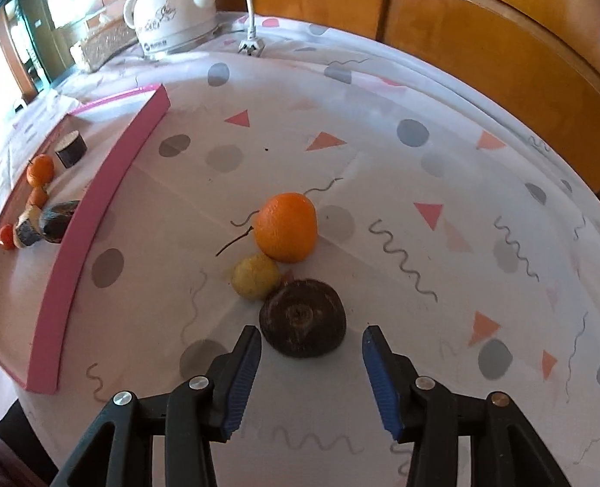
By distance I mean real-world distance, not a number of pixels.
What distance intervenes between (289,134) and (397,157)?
0.313 feet

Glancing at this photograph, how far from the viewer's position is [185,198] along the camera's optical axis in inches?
7.33

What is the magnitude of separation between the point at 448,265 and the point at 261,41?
1.161 ft

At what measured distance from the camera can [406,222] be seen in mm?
184

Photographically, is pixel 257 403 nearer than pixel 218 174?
Yes

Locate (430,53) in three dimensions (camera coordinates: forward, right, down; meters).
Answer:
(0.257, 0.169, -0.258)

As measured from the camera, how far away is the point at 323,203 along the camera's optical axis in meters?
0.189

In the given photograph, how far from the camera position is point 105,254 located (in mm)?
163

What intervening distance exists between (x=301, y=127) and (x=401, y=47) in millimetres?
224

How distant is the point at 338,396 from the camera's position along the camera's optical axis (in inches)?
5.11

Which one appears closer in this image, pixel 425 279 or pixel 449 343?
pixel 449 343

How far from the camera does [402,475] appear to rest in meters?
0.104

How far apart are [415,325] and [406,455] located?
0.084m

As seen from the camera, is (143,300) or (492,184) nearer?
(143,300)

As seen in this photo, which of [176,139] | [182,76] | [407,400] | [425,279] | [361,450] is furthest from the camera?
[182,76]

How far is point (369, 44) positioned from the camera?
0.282m

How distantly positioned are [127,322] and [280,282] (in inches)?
4.19

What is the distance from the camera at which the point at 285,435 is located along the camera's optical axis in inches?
4.65

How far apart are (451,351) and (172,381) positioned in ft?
0.567

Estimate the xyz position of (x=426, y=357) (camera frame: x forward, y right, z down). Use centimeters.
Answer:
(14.0, 7.7, 6.9)

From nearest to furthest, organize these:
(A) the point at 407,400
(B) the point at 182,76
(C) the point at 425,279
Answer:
(A) the point at 407,400 → (C) the point at 425,279 → (B) the point at 182,76

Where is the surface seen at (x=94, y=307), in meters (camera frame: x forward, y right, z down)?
(0.144, -0.147, 0.042)

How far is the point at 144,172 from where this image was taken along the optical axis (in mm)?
198
